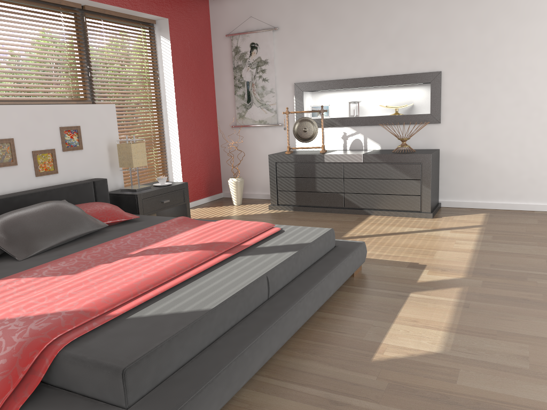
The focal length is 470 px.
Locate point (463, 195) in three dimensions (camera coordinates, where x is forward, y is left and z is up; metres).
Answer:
(4.83, -1.94, 0.10)

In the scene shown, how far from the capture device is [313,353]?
6.83 ft

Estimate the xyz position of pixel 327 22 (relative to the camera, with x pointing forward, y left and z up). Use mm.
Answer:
(5125, -587, 1974)

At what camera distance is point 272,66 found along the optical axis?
550 cm

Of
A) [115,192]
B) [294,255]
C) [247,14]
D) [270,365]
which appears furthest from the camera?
[247,14]

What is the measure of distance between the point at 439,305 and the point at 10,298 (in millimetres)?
2063

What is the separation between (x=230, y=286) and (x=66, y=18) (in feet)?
10.9

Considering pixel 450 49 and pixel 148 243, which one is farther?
pixel 450 49

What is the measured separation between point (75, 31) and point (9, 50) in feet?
2.19

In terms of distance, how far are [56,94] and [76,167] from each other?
0.70 m

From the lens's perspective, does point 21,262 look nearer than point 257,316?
No

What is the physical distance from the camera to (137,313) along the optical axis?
1.84 m

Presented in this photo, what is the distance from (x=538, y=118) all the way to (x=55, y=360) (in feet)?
14.6

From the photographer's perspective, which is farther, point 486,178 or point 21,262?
point 486,178

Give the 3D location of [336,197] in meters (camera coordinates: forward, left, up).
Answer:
(4.86, -0.65, 0.08)

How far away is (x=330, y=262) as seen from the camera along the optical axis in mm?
2725

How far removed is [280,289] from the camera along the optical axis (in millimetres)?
2363

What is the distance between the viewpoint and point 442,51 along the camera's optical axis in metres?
4.66

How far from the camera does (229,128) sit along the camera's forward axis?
595 centimetres

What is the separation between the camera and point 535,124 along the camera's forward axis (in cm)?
442

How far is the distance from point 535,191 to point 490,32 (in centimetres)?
157

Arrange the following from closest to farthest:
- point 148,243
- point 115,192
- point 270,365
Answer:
point 270,365
point 148,243
point 115,192

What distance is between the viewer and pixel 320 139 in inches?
213
